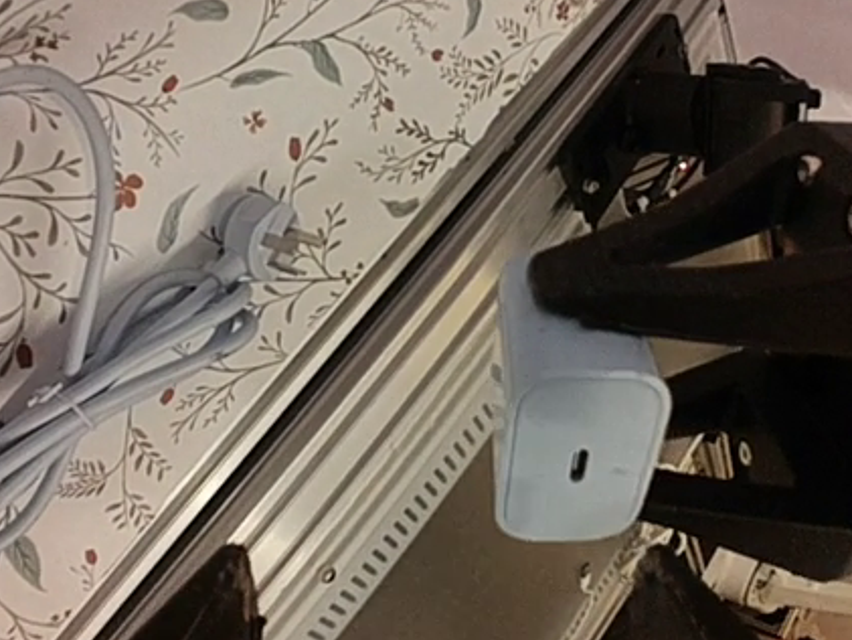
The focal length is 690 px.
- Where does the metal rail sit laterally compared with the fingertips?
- Left by 21 millimetres.
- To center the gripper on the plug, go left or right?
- Right.
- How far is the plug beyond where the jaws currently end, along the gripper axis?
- Roughly 22 millimetres.
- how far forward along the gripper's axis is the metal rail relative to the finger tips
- Roughly 255 millimetres.
